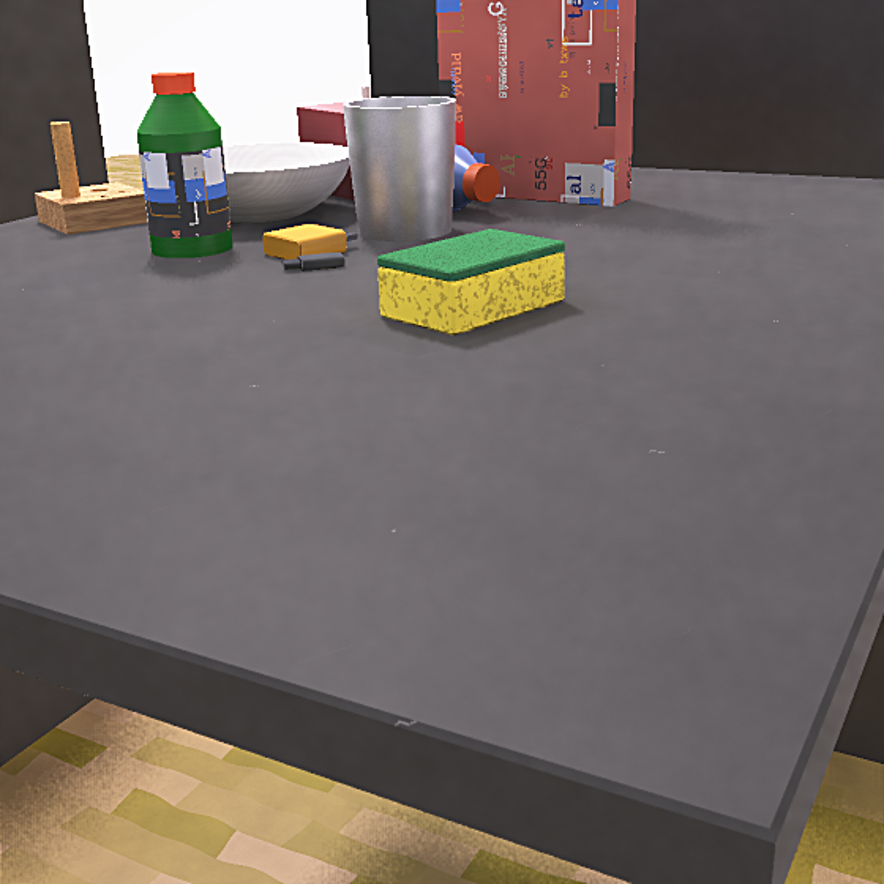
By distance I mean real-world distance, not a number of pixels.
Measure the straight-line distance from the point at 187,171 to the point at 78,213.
16.3 cm
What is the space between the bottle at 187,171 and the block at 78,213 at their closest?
9.4 cm
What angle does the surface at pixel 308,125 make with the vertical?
0°
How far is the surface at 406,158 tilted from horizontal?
86°
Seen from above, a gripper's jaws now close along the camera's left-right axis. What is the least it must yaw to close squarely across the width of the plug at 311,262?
75°
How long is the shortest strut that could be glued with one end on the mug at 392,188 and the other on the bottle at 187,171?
9.2 cm
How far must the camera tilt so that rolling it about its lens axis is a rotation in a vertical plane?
22°
